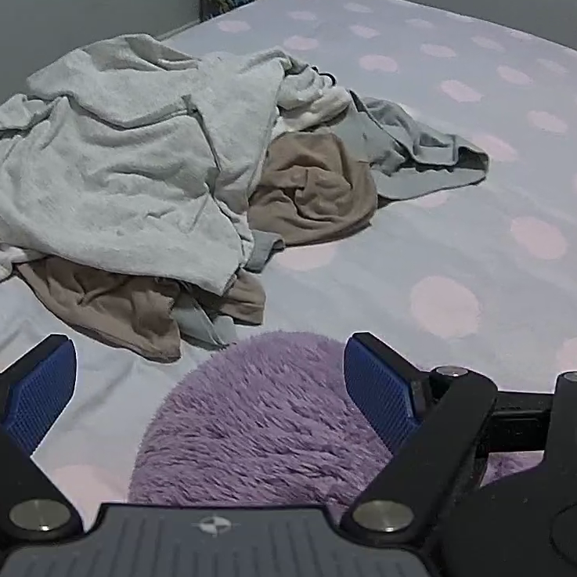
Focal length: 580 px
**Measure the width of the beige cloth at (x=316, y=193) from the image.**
119 mm

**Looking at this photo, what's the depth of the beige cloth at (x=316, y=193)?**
545 mm

